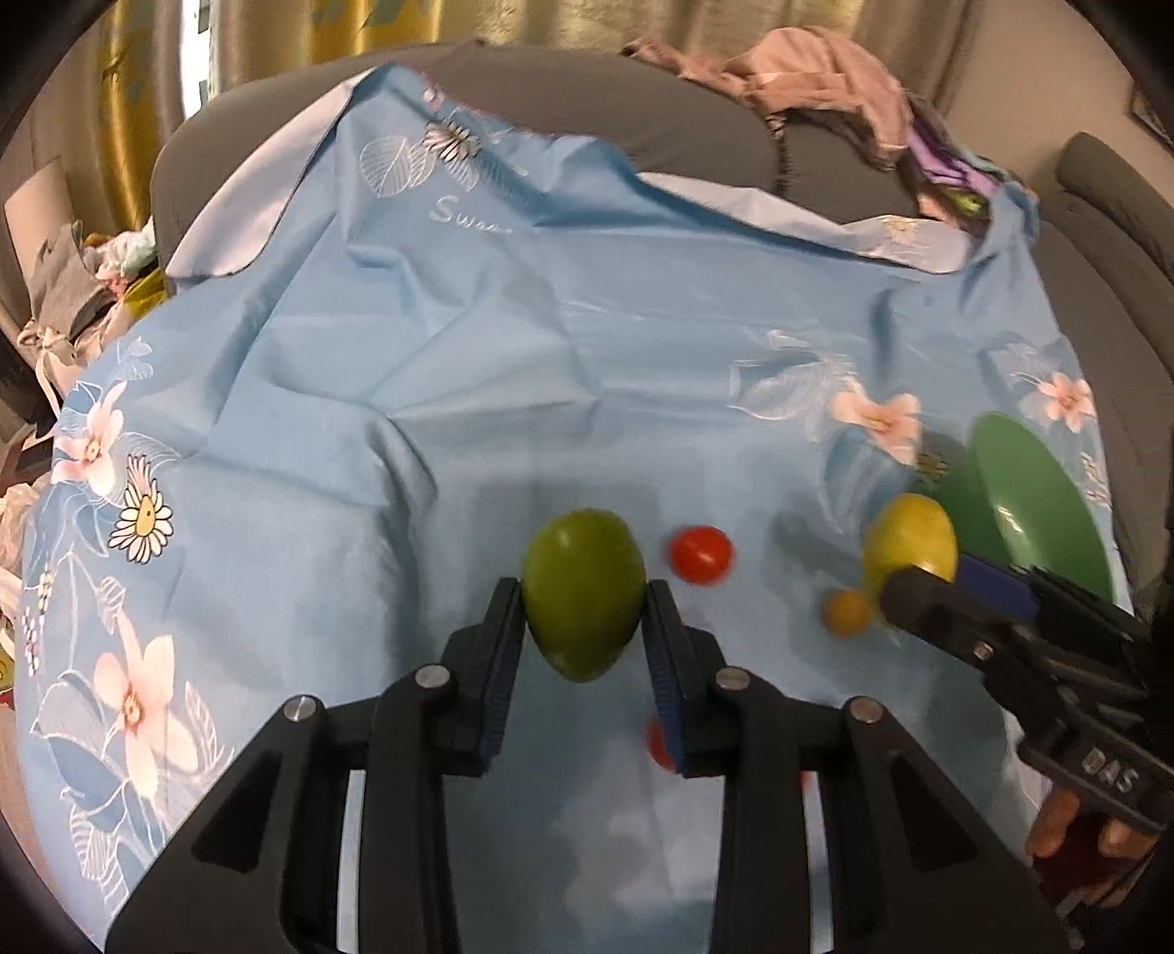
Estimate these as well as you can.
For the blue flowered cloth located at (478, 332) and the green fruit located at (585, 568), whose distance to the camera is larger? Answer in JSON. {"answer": "blue flowered cloth"}
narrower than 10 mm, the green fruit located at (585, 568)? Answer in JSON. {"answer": false}
